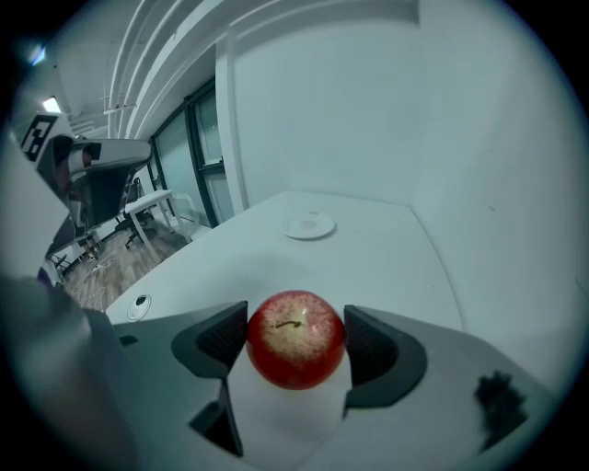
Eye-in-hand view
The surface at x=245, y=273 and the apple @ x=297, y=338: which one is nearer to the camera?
Looks like the apple @ x=297, y=338.
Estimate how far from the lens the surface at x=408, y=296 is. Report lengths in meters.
0.180 m.
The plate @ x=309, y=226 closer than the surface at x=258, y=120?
yes
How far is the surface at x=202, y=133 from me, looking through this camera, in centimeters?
Roughly 115.0 cm.
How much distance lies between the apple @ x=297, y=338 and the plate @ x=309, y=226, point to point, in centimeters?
roughly 31.1 cm
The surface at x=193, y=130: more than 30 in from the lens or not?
yes
